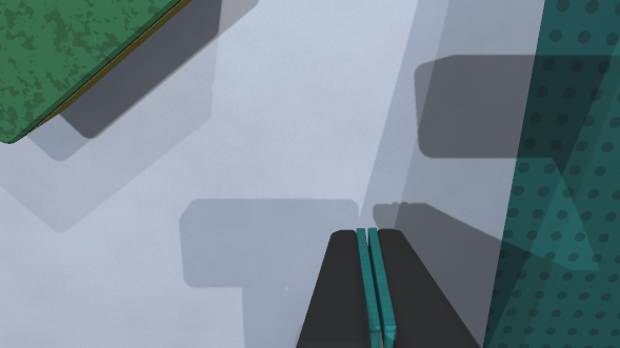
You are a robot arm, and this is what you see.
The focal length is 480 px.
does the gripper's pointing line pass within 4 centimetres of the spot at (194,0)
Write 1 for yes and 0 for no. -> 0
State the lateral offset of the spot at (56,303) with respect to the gripper tips. Use centimetres. -> That's 10.9 centimetres to the left.
With respect to the gripper, is the spot at (580,149) located on the left or on the right? -> Right, that's it.
At what distance from the camera does the spot at (194,0) appear? Use centimetres. -> The depth is 13.6 centimetres.
Would moving the gripper 7.8 centimetres in its pointing direction leave it still before the spot at (56,303)? Write 1 for yes and 0 for no. -> 0
